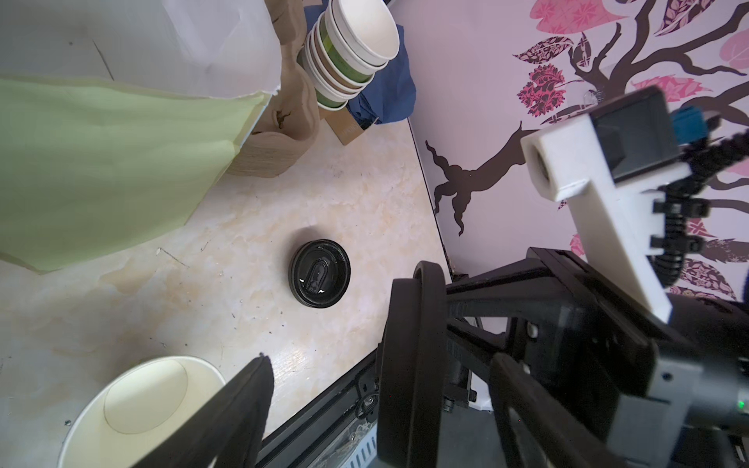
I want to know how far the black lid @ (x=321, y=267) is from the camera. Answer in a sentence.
The black lid @ (x=321, y=267) lies at roughly 38.8 centimeters from the camera.
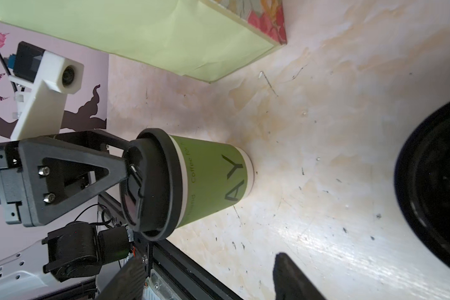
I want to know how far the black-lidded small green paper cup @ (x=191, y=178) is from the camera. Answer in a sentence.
The black-lidded small green paper cup @ (x=191, y=178) lies at roughly 16.6 centimeters from the camera.
